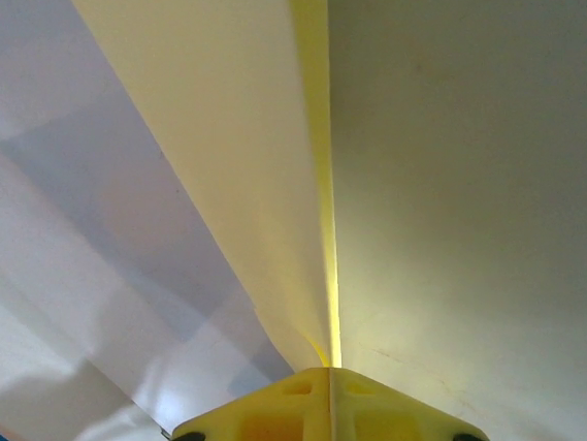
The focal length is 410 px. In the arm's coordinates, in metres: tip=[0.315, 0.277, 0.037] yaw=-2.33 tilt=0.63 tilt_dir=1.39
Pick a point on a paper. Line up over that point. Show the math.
Paper: pixel (234, 150)
Where the gripper would land: (377, 314)
Offset right in the image ≈ -0.040 m
Offset up in the image ≈ 0.038 m
Image right, in the arm's axes = (cos(yaw), sin(yaw)) = (cos(-2.33), sin(-2.33)) = (-0.688, -0.725)
Image up, in the arm's axes = (-sin(yaw), cos(yaw)) = (0.725, -0.688)
Move = offset right × image right + offset up × image up = -0.040 × (-0.688, -0.725) + 0.038 × (0.725, -0.688) = (0.055, 0.003) m
Target = tip + move = (0.315, 0.277) + (0.055, 0.003) = (0.370, 0.280) m
Length of the move = √(0.055² + 0.003²) = 0.055 m
Lined up before the move (within 0.02 m)? 0.055 ≥ 0.02, so no
